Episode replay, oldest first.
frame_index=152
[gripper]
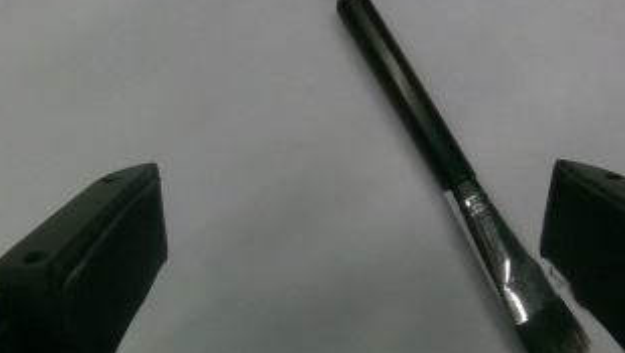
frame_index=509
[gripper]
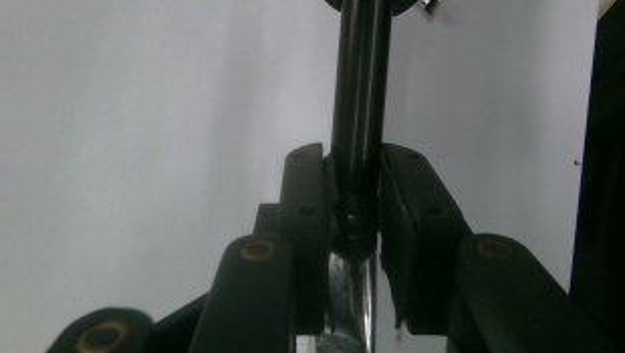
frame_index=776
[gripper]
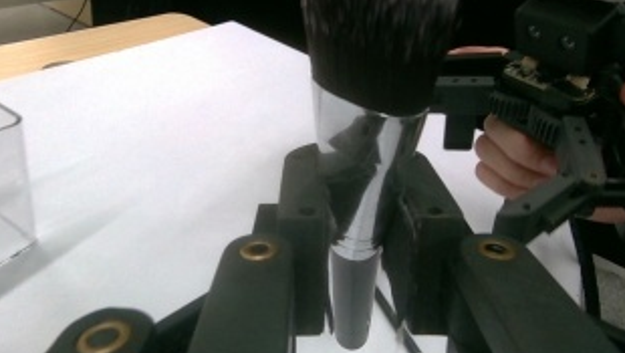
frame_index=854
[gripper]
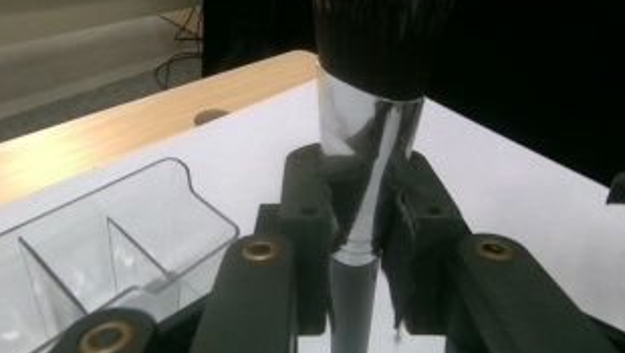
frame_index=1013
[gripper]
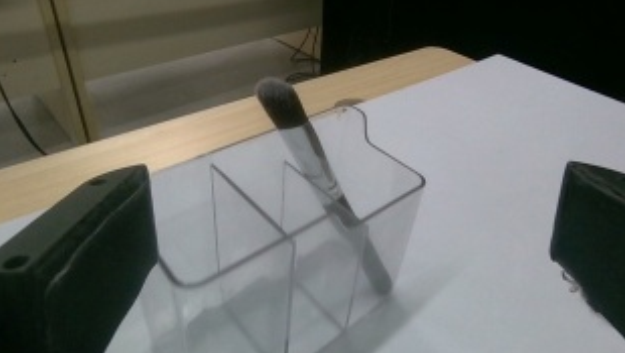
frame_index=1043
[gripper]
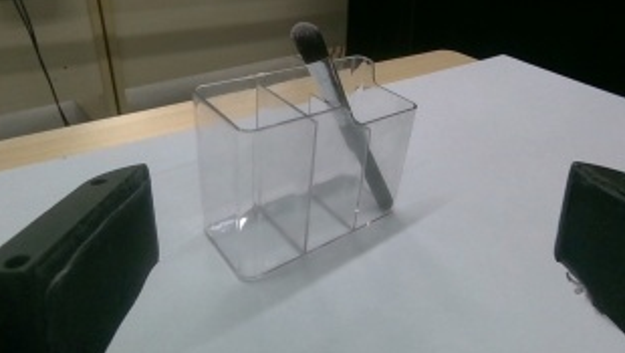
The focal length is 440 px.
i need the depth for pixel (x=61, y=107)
around 133.2 centimeters
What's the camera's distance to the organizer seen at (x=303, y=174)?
around 23.8 centimeters
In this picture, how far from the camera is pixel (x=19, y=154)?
around 38.7 centimeters
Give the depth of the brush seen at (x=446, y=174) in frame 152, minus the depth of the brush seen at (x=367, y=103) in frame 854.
7.0 centimeters
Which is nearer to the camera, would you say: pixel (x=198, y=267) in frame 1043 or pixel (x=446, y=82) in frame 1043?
pixel (x=198, y=267) in frame 1043
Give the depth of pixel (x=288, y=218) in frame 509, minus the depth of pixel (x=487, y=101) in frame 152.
-7.1 centimeters
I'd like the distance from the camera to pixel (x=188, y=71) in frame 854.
around 190.0 centimeters
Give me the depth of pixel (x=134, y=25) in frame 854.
around 174.6 centimeters
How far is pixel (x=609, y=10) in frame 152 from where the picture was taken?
around 15.3 centimeters
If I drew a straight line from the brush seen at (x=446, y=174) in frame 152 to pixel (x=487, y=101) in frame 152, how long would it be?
around 3.2 centimeters
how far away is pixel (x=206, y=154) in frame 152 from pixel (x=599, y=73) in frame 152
around 14.0 centimeters
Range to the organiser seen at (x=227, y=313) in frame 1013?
around 15.4 centimeters
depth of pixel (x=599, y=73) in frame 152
around 15.1 centimeters
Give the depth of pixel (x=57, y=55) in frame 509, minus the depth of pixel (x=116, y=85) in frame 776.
-25.2 centimeters
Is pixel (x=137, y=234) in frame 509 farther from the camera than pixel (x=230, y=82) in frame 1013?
no
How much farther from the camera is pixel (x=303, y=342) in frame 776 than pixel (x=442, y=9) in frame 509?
8.2 centimeters
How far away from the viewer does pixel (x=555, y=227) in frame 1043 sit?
around 32.0 centimeters
